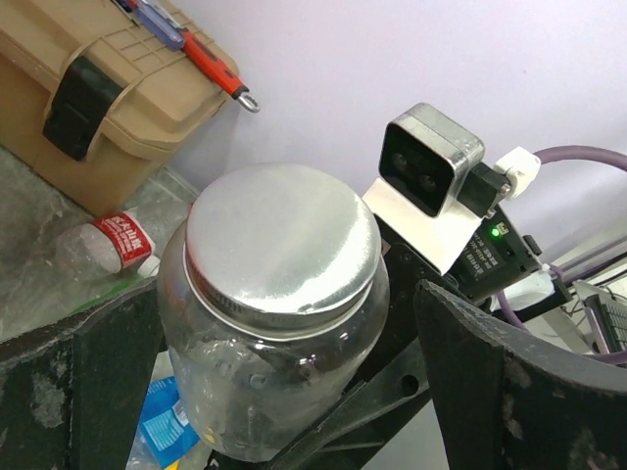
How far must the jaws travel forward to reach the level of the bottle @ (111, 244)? 22.2cm
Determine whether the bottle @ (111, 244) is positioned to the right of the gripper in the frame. No
